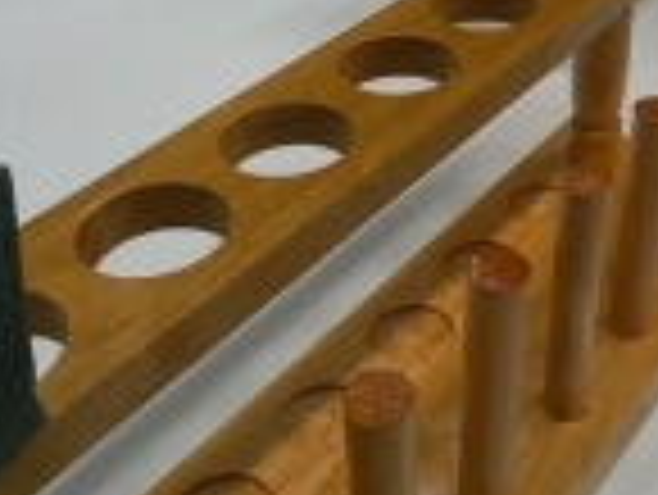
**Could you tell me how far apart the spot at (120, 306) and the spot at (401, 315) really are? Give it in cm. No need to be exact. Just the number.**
11

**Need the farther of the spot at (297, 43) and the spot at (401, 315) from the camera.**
spot at (297, 43)

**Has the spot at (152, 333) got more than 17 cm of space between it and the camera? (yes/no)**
no

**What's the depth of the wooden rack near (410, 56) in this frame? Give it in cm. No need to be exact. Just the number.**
19

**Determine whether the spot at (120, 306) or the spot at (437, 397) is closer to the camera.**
spot at (120, 306)

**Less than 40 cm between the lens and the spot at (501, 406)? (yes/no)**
yes

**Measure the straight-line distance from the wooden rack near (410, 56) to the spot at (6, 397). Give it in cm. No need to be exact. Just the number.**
12

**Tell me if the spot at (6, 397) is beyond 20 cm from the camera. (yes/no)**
no

